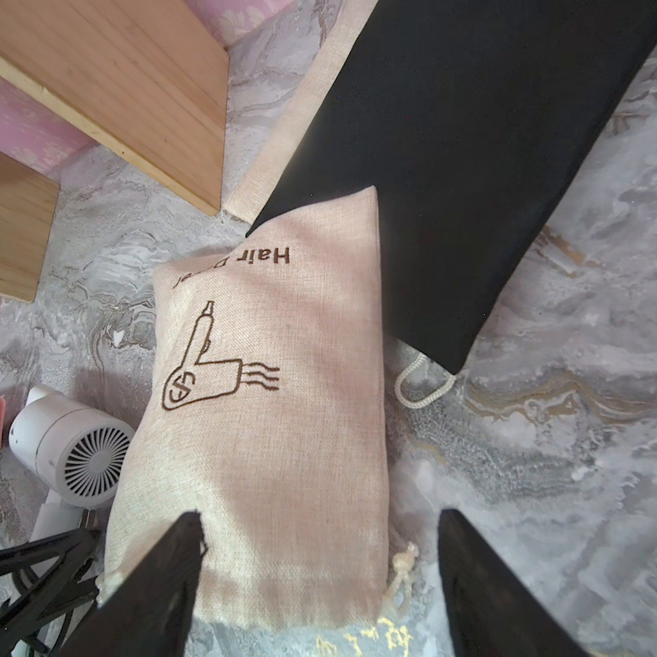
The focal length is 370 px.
Can you estimate how wide the beige pouch actually is?
(A) 0.04 metres
(B) 0.02 metres
(C) 0.07 metres
(D) 0.13 metres
-> D
